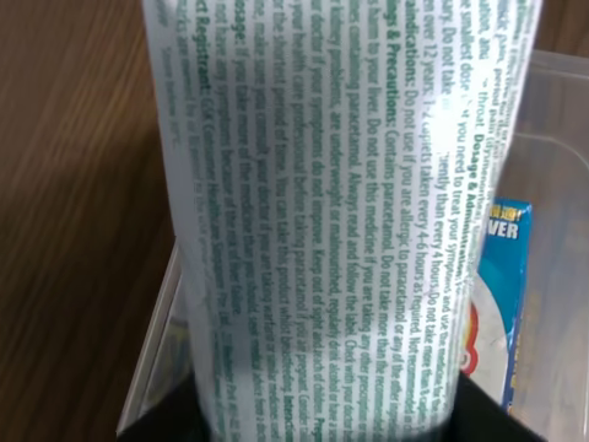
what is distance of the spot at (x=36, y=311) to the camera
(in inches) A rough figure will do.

9 in

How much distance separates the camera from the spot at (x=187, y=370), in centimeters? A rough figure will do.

20 cm

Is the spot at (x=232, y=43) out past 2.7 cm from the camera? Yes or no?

Yes

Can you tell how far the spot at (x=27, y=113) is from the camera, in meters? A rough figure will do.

0.25 m

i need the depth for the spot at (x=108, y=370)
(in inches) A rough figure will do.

8 in

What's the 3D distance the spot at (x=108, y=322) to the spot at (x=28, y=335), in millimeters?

45 mm

